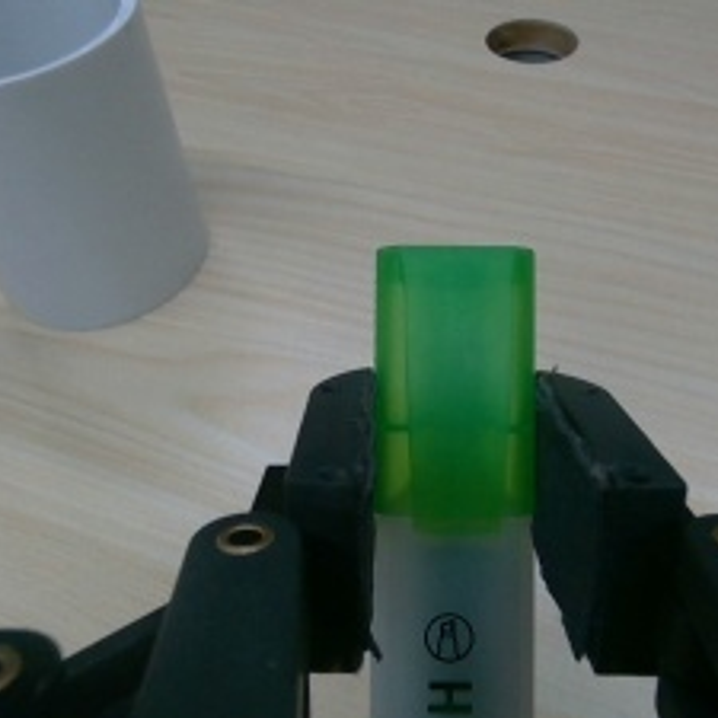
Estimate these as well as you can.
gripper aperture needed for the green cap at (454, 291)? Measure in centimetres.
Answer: 2.0 cm
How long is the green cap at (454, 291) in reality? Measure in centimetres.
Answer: 3.7 cm
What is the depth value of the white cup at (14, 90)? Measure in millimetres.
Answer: 186 mm
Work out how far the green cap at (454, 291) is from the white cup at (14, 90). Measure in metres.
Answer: 0.161 m
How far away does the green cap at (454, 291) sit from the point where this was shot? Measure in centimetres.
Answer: 9.0 cm
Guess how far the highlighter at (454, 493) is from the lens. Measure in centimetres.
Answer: 9.0 cm
